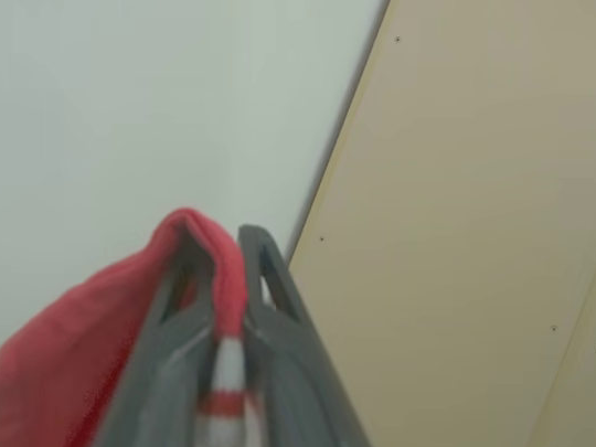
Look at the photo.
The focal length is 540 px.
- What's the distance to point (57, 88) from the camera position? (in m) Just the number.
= 0.455
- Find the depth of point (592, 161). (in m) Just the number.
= 0.688
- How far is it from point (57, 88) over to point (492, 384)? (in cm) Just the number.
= 57.9
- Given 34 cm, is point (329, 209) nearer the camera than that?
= No
